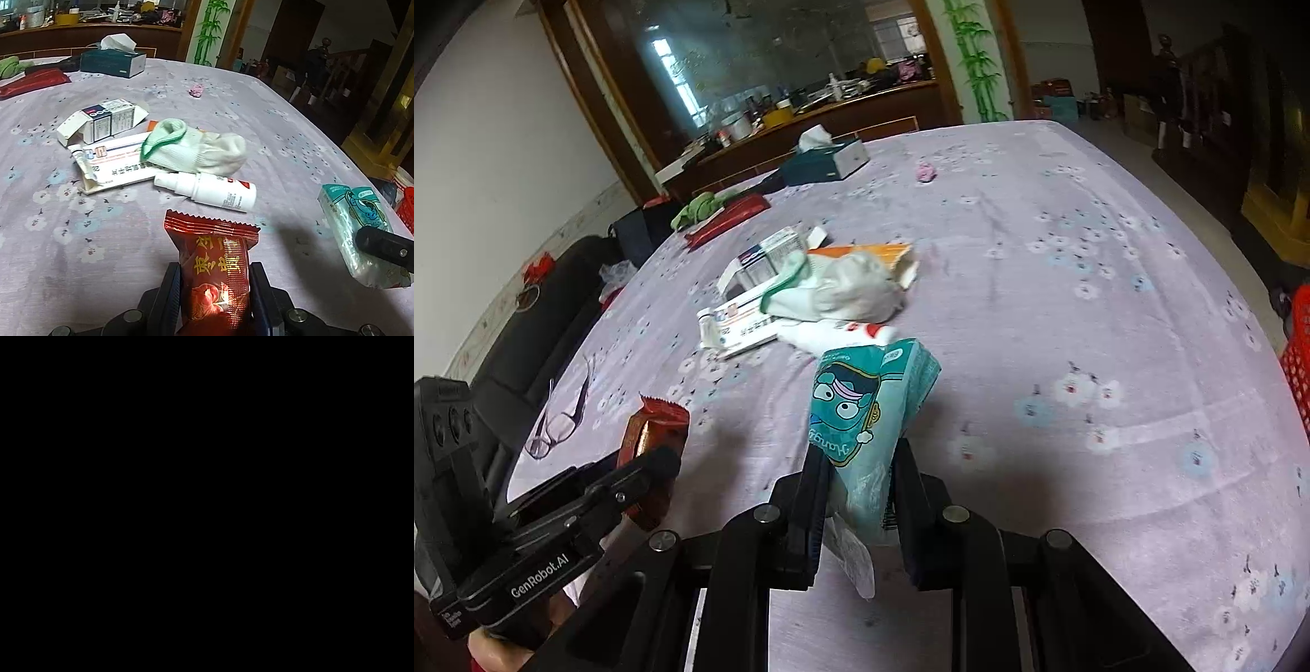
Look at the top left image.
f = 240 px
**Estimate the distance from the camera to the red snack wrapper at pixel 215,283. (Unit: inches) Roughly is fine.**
4 inches

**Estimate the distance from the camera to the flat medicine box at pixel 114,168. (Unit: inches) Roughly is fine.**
9 inches

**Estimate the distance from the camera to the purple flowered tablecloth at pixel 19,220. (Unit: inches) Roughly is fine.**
7 inches

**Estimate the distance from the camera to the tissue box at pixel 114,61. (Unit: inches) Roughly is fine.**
20 inches

